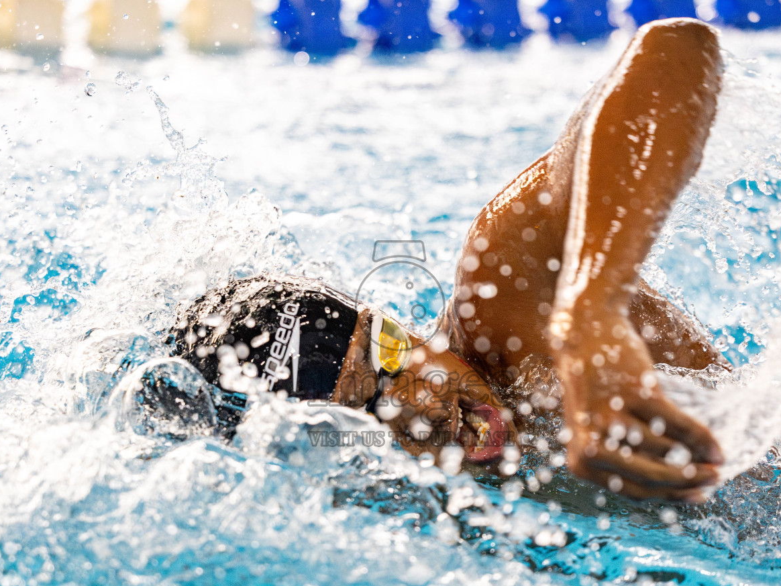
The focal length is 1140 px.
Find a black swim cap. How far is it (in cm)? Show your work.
Pixel: (270, 332)
Edge pixels: (176, 325), (351, 336)
Apparent size = √((351 − 176)² + (336 − 325)²) = 175 px
Real size ≈ 14.0 cm
Distance from the camera = focal length × real size / apparent size = 1140 × 14.0 / 175 = 91.2 cm
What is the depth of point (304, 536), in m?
0.81
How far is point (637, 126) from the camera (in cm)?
75.0
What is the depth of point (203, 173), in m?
1.29
